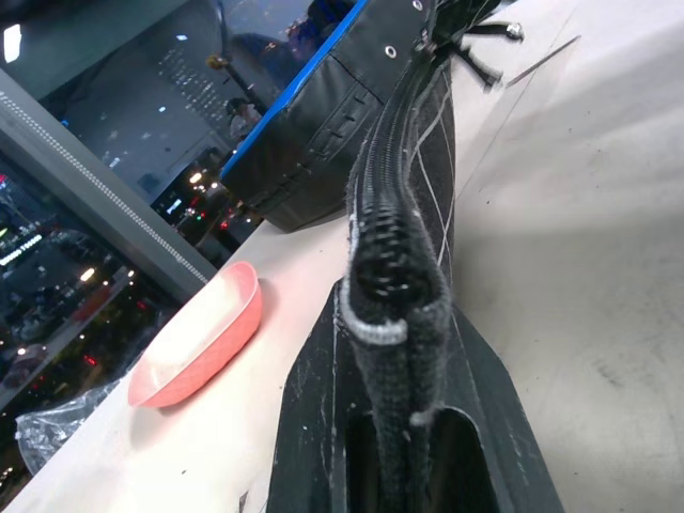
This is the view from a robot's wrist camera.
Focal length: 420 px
the surface at (x=270, y=245) depth from viewpoint - 19.8 inches
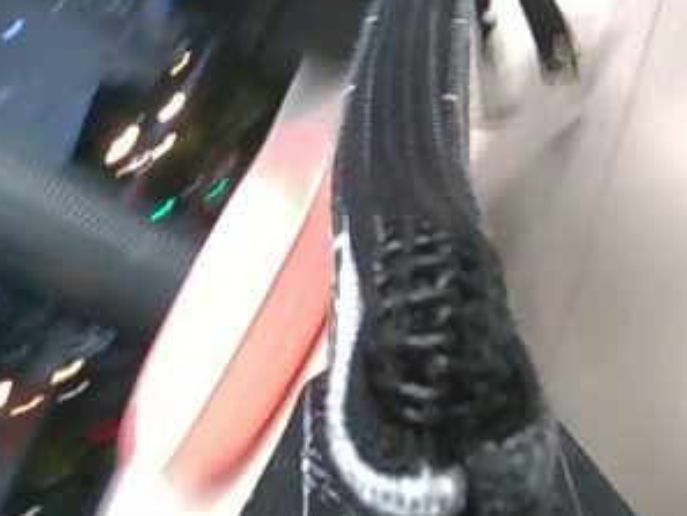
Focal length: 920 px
the surface at (x=366, y=109) depth from viewpoint - 3.3 inches
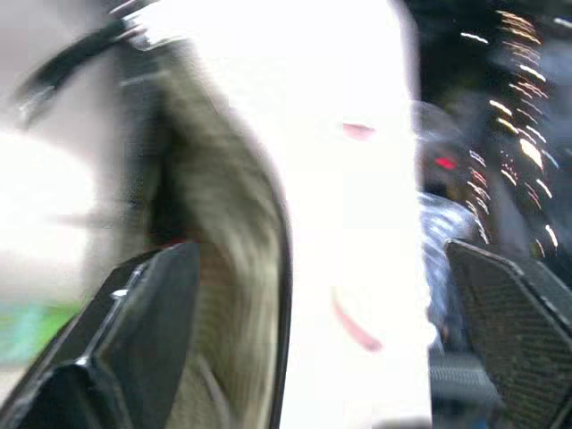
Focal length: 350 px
the surface at (x=187, y=343) depth from viewpoint - 3.5 inches
